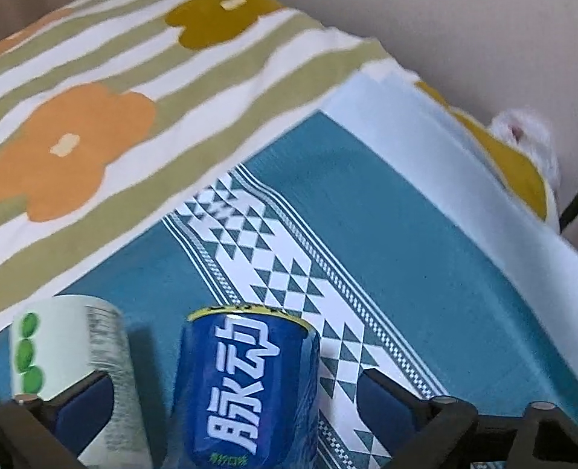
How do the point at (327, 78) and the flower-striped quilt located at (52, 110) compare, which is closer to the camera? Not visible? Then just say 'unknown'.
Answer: The point at (327, 78), by the look of it.
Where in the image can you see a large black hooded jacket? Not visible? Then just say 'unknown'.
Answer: unknown
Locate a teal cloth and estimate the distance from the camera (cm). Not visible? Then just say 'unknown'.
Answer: (414, 279), 24.4 cm
